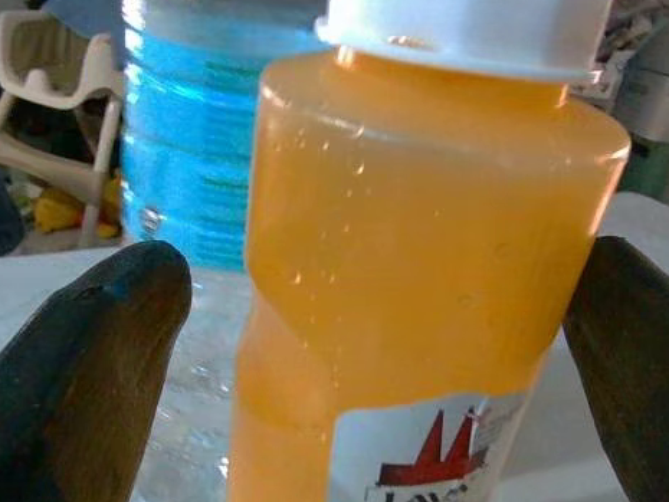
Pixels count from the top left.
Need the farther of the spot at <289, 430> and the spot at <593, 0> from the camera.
The spot at <289, 430> is further away.
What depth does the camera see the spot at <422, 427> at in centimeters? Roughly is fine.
The camera is 9 centimeters from the spot at <422, 427>.
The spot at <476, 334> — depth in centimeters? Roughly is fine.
Looks like 8 centimeters.
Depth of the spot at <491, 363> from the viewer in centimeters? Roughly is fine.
8 centimeters or so.
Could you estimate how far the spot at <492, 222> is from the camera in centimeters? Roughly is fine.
Close to 7 centimeters.
